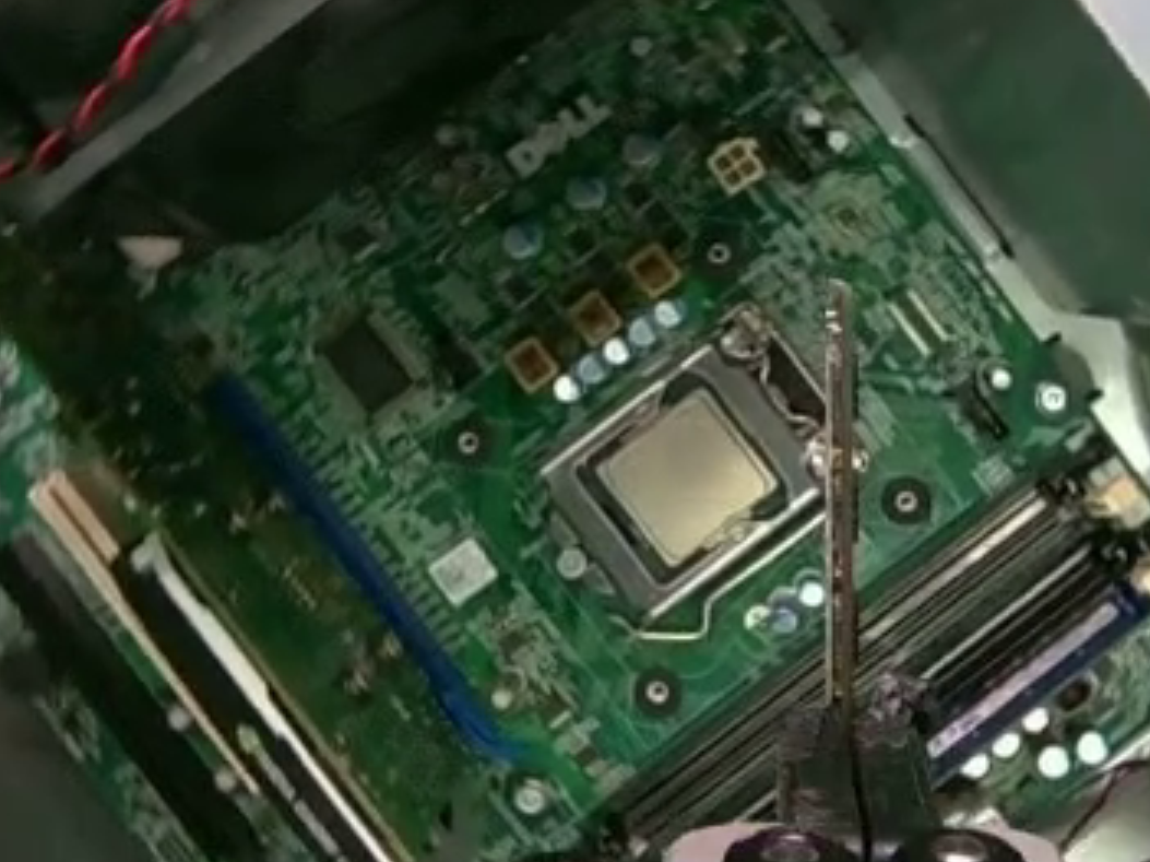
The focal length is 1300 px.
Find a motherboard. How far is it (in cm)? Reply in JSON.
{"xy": [391, 529], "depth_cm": 31.2}
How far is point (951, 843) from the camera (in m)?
0.116
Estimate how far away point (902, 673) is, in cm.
30.8
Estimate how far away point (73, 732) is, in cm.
30.6
